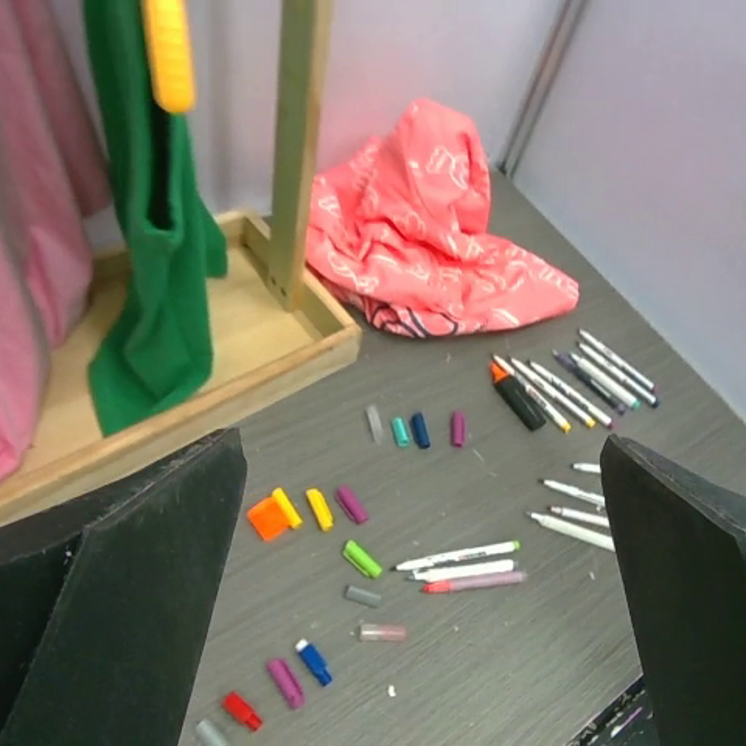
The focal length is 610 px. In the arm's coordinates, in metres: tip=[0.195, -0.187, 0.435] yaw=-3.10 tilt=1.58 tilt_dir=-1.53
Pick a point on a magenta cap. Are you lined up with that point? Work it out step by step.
Magenta cap: at (280, 672)
Spot straight below the gripper: (289, 738)
Error right in the image: about -0.015 m
Error up in the image: about 0.045 m
Image right, in the arm's axes = (cos(yaw), sin(yaw)) = (cos(-3.10), sin(-3.10)) = (-0.999, -0.042)
Image up, in the arm's axes = (-sin(yaw), cos(yaw)) = (0.042, -0.999)
Move = error right * image right + error up * image up = -0.015 * (-0.999, -0.042) + 0.045 * (0.042, -0.999) = (0.017, -0.044) m
New position = tip + move = (0.195, -0.187) + (0.017, -0.044) = (0.212, -0.231) m
Length of the move = sqrt(0.017^2 + (-0.044)^2) = 0.047 m
Lined up (within 0.02 m)? 0.047 >= 0.02, so no
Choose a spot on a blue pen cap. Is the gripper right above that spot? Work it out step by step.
Blue pen cap: at (308, 651)
Spot straight below the gripper: (289, 738)
Error right in the image: about 0.006 m
Error up in the image: about 0.062 m
Image right, in the arm's axes = (cos(yaw), sin(yaw)) = (cos(-3.10), sin(-3.10)) = (-0.999, -0.042)
Image up, in the arm's axes = (-sin(yaw), cos(yaw)) = (0.042, -0.999)
Move = error right * image right + error up * image up = 0.006 * (-0.999, -0.042) + 0.062 * (0.042, -0.999) = (-0.003, -0.062) m
New position = tip + move = (0.195, -0.187) + (-0.003, -0.062) = (0.192, -0.249) m
Length of the move = sqrt((-0.003)^2 + (-0.062)^2) = 0.062 m
Lined up (within 0.02 m)? 0.062 >= 0.02, so no
